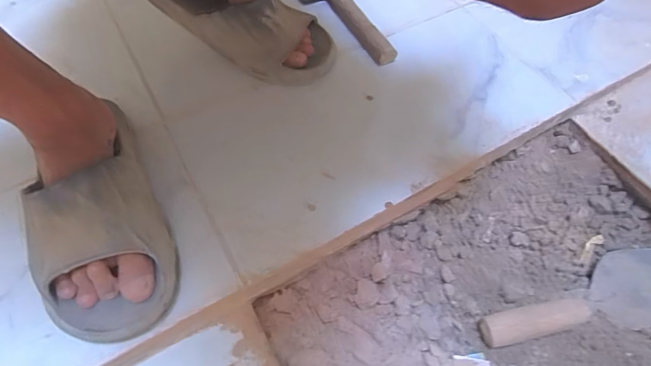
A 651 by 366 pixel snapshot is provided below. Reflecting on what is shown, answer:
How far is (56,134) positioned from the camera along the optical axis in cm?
39.1

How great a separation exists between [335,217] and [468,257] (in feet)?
0.562

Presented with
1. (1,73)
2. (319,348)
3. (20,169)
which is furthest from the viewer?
(20,169)

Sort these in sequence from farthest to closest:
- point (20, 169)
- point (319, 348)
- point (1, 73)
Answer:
point (20, 169) → point (319, 348) → point (1, 73)

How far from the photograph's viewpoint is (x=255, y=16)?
1.752 ft

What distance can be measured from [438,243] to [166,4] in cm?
48.1

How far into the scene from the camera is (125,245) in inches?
15.79

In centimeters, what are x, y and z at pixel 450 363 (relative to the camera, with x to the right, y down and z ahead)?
(13.3, 19.0, 43.3)

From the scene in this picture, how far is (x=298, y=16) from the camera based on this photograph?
0.600 meters

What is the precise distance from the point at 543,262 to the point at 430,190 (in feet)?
0.539

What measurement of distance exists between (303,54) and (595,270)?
46.6 centimetres

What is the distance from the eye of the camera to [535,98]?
55.6cm

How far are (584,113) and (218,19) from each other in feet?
1.757

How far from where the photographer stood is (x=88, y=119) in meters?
0.440

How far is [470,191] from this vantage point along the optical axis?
54.0 cm

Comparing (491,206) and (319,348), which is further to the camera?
(491,206)

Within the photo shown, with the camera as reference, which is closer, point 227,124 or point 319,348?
point 319,348

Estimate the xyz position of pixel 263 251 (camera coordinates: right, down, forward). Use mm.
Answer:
(-66, 73, 450)

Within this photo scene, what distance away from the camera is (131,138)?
20.20 inches

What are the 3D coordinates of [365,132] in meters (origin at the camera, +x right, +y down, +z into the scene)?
(0.054, -0.069, 0.553)

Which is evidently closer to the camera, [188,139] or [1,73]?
[1,73]

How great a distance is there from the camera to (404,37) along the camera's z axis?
0.647m

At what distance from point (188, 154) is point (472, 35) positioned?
46.5 cm
